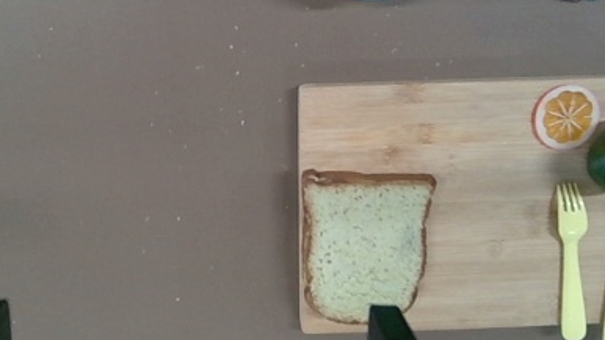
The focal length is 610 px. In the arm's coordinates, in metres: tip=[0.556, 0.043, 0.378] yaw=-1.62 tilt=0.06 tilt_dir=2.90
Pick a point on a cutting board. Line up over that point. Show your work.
Cutting board: at (466, 133)
Where the gripper would land: (222, 91)
Offset right in the image ≈ 0.214 m
Offset up in the image ≈ -0.038 m
Image right, in the arm's axes = (cos(yaw), sin(yaw)) = (cos(-1.62), sin(-1.62)) = (-0.049, -0.999)
Image up, in the arm's axes = (-sin(yaw), cos(yaw)) = (0.999, -0.049)
Move = offset right * image right + offset up * image up = 0.214 * (-0.049, -0.999) + (-0.038) * (0.999, -0.049) = (-0.048, -0.212) m
Goal = tip + move = (0.556, 0.043) + (-0.048, -0.212) = (0.508, -0.169) m
Distance to move = sqrt((-0.048)^2 + (-0.212)^2) = 0.217 m
Lined up to begin with (within 0.02 m)? 0.217 >= 0.02, so no
